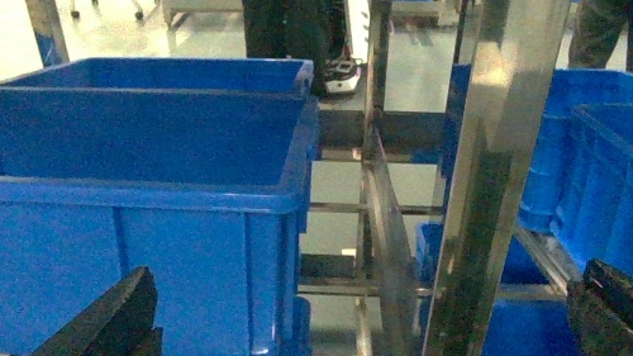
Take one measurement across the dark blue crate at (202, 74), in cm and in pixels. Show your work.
Physical span: about 49.3 cm
Edge pixels: (42, 69), (312, 78)
Apparent span = sqrt((312 - 42)^2 + (78 - 69)^2) = 270 px
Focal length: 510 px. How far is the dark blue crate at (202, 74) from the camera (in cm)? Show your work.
Depth = focal length * physical span / apparent span = 510 * 49.3 / 270 = 93.1 cm
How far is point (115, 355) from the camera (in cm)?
8.4
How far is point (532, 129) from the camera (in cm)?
24.9
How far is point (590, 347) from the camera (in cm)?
9.6
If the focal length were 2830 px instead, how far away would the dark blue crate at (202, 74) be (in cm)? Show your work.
Depth = focal length * physical span / apparent span = 2830 * 49.3 / 270 = 516.7 cm
